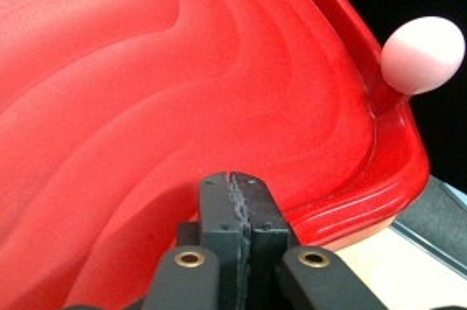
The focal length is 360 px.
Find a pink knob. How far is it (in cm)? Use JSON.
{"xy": [421, 53], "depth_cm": 15.7}
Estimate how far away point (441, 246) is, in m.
1.293
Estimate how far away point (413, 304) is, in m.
0.471
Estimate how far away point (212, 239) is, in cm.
8.1
